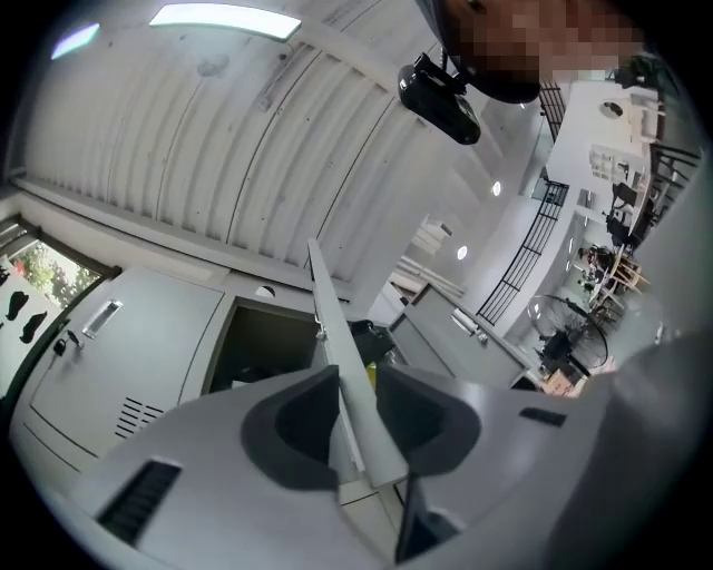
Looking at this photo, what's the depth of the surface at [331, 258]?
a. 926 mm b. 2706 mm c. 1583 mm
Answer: c
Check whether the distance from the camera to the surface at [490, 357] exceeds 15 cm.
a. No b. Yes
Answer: b
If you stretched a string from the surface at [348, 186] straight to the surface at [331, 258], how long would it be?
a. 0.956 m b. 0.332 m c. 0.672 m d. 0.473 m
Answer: c
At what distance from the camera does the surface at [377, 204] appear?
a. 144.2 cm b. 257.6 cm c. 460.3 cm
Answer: a
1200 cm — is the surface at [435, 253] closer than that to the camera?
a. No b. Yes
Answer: b
